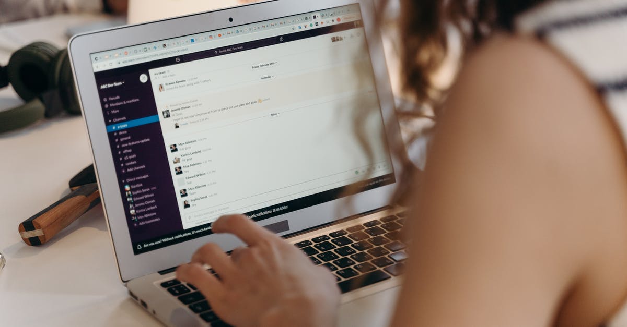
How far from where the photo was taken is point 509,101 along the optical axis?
350mm

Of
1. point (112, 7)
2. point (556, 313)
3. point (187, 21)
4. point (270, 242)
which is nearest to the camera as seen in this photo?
point (556, 313)

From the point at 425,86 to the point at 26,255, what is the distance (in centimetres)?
54

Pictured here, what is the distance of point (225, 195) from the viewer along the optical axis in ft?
2.21

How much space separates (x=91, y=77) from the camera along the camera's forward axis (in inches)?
24.8

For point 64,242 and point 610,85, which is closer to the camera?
point 610,85

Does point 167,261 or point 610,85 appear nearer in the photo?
point 610,85

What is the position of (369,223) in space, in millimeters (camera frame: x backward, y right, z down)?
(-715, 73, 78)

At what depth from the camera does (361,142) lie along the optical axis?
1.95 feet

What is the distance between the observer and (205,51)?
678mm

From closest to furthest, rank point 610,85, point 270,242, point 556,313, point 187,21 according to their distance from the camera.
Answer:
1. point 610,85
2. point 556,313
3. point 270,242
4. point 187,21

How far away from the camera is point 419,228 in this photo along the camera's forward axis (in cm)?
38

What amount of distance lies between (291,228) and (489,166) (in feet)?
1.26

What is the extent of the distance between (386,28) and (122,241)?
38 centimetres

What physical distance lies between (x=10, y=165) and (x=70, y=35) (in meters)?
0.73

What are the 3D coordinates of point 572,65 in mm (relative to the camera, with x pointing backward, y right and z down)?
(-349, 164, -62)

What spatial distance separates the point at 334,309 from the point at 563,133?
0.27 metres

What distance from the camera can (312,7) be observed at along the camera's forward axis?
725mm

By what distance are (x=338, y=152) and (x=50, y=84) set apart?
66cm

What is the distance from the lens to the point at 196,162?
661 mm

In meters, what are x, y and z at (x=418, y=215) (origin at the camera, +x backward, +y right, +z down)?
(-0.38, 0.07, 0.04)

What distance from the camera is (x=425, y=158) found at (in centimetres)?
40

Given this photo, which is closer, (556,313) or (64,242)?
(556,313)
